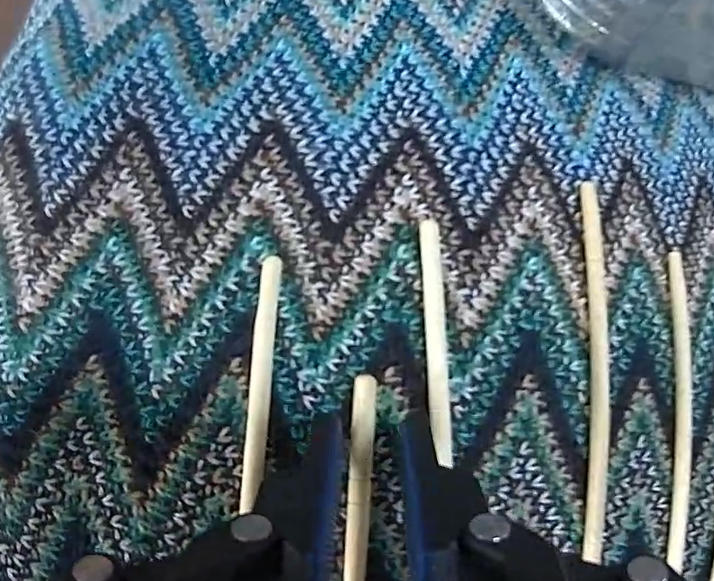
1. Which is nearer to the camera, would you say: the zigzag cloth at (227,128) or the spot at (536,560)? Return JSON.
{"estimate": "spot at (536,560)"}
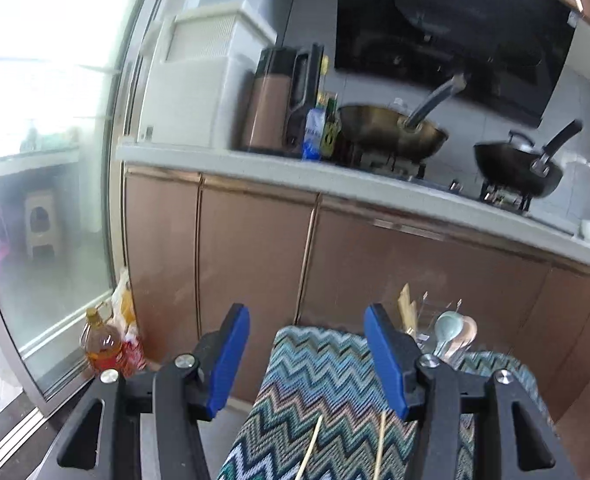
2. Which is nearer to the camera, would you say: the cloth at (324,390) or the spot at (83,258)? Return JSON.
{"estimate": "cloth at (324,390)"}
